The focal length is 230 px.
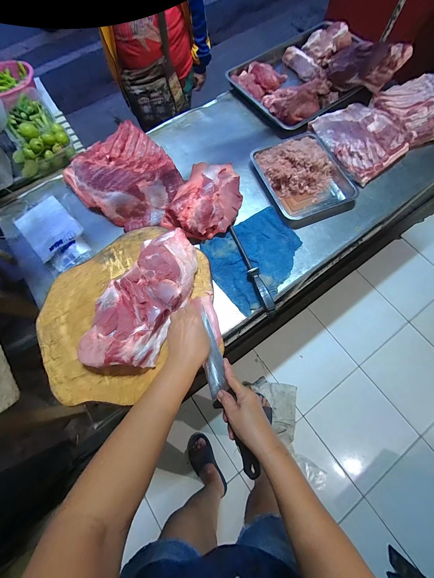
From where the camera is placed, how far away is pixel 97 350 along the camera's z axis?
0.445 meters

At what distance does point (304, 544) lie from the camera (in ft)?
0.965

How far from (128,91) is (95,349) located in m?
1.165

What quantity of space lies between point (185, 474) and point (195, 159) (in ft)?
4.278

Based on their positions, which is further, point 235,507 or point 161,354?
point 235,507

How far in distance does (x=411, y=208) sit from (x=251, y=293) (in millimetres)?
1591

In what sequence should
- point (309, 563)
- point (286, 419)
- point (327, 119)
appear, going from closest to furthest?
point (309, 563)
point (327, 119)
point (286, 419)

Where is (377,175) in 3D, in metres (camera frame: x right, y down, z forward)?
(0.529, -0.372, 0.756)

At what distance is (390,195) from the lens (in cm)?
74.3

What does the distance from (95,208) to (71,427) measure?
1.088 metres

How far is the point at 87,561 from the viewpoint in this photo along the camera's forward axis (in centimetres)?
20.3

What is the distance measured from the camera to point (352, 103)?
0.826m

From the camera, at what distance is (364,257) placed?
1.348 metres

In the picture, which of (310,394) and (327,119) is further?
(310,394)

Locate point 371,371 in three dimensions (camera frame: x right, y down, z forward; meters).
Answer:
(0.809, 0.433, 1.205)

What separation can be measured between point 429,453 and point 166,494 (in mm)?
1217

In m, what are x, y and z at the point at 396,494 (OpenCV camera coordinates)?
(0.802, 0.918, 1.027)

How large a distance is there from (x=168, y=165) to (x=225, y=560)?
943 millimetres

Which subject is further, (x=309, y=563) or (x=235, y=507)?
(x=235, y=507)

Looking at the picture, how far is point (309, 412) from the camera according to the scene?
3.709 feet

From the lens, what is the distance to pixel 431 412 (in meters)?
1.158

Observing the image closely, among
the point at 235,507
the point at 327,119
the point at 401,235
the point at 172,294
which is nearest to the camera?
the point at 172,294

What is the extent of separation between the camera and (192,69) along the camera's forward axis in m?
1.058
